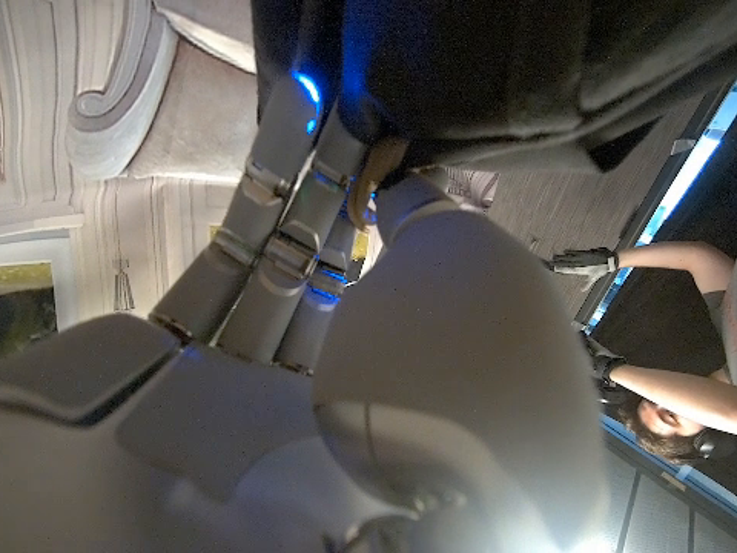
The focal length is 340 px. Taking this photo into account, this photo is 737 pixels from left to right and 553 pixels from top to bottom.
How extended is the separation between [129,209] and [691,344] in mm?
2095

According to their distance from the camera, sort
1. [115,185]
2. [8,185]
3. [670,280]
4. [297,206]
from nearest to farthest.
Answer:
[297,206] < [8,185] < [115,185] < [670,280]

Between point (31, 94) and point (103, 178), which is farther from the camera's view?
point (103, 178)

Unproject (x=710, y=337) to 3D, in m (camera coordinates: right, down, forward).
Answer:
(1.416, 0.237, 1.551)

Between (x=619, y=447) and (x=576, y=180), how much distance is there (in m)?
1.262

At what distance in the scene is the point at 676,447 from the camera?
1.134 meters

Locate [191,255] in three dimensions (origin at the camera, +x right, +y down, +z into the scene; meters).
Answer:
(-0.271, -0.029, 0.495)

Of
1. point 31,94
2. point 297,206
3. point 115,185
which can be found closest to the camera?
point 297,206

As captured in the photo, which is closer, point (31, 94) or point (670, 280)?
point (31, 94)

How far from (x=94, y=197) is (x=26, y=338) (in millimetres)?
184

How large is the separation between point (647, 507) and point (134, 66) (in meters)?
2.327

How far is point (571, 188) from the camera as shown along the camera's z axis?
5.913ft

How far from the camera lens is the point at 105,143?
1.184 ft

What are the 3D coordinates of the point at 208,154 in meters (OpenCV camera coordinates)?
(-0.229, -0.160, 0.468)

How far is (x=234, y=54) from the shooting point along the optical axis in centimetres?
41.2

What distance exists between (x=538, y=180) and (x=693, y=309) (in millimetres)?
835

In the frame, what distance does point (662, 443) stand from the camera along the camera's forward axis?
115.0cm

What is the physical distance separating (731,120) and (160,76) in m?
2.002

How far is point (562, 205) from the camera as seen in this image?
1837mm

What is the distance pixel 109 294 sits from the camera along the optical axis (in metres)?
0.435

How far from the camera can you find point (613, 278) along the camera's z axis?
5.773 feet

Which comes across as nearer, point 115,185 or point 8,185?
point 8,185

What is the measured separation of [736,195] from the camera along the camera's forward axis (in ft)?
4.866
